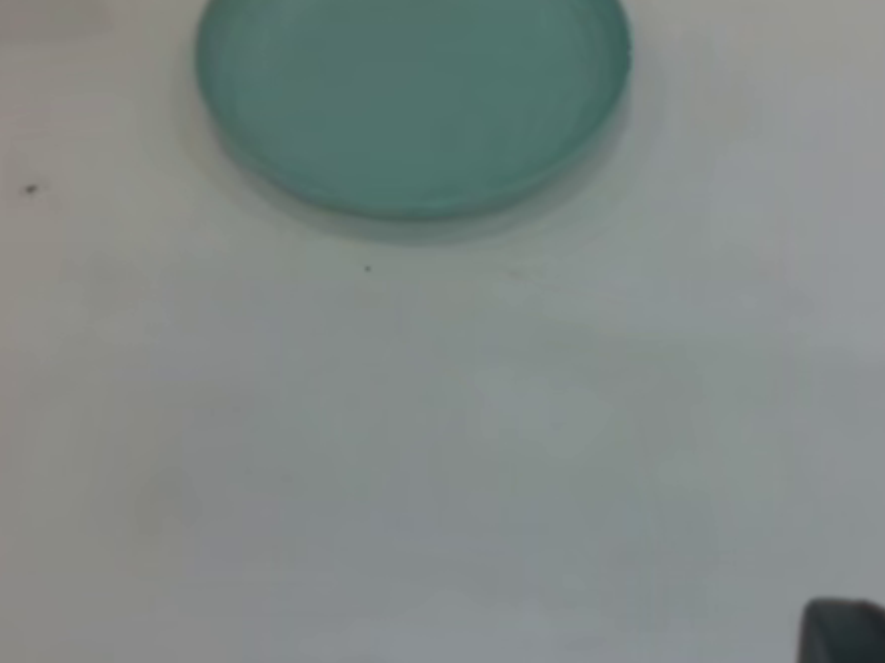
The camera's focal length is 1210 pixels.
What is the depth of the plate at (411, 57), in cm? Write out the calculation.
True span ≈ 22.8 cm
Edge pixels: (197, 59), (629, 59)
Span in pixels = 629 - 197 = 432 px
Depth = focal length × true span / span in pixels = 1210 × 22.8 / 432 = 63.9 cm
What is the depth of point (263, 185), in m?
0.616
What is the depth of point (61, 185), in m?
0.613
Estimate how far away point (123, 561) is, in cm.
50.8
